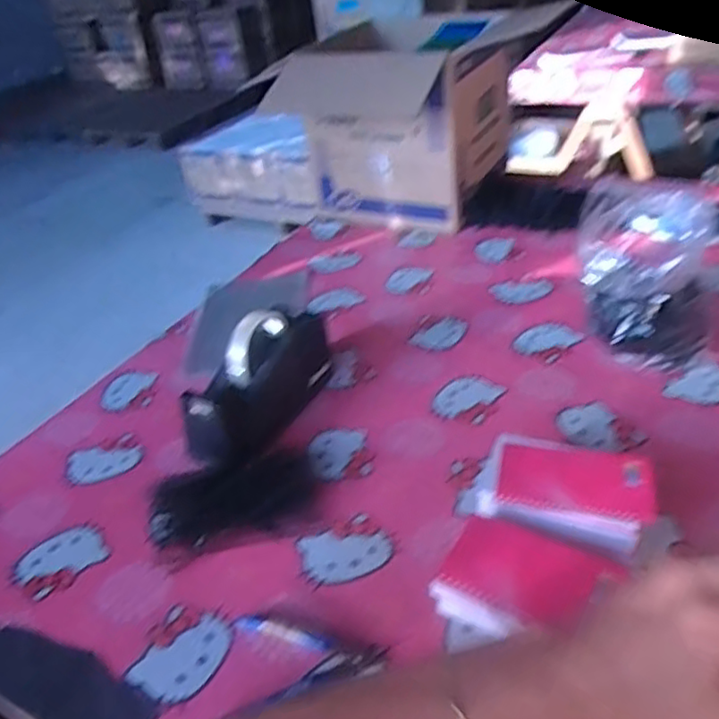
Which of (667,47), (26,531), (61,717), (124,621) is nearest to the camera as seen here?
(61,717)

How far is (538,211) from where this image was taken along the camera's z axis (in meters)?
1.167

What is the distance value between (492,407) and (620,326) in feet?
0.568

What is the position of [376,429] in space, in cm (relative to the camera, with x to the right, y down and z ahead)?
(2.0, 8.0, 75.3)

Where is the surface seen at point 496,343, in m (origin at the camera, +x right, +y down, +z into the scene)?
(0.183, -0.021, 0.884)

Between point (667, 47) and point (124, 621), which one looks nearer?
point (124, 621)

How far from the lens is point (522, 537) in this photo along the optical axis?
521 mm

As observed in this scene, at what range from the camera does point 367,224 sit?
1239 millimetres

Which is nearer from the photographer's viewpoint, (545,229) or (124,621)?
(124,621)

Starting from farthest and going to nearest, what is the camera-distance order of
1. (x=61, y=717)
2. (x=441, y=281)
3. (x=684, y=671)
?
(x=441, y=281) → (x=61, y=717) → (x=684, y=671)

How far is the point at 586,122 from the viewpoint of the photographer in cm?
234.6

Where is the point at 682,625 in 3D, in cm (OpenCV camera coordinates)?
(14.4, 11.9, 29.6)

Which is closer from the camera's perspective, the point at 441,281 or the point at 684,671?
the point at 684,671

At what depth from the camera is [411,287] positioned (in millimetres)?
1027

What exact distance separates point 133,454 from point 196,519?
15.8 centimetres

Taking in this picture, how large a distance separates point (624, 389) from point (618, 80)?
5.740 ft

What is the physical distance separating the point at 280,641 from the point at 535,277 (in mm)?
690

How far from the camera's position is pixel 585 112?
231.1 centimetres

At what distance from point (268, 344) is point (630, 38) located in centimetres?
231.9

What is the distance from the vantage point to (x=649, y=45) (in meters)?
2.312

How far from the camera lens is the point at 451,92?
1055mm

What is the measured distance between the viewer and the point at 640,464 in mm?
593

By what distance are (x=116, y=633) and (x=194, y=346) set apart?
0.463 meters
